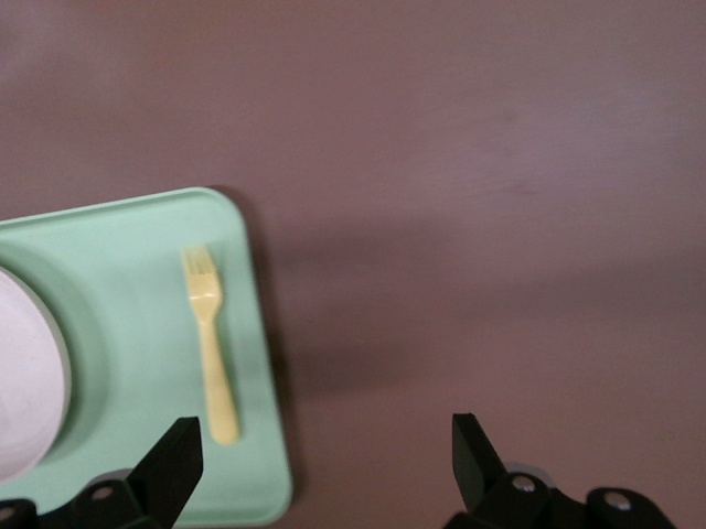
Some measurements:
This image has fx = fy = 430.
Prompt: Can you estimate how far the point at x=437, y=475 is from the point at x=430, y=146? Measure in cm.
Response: 23.9

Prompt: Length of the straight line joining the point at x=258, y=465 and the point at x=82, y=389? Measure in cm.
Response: 15.9

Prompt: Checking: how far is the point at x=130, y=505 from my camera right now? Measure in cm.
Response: 9.9

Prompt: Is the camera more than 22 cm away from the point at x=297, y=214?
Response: Yes

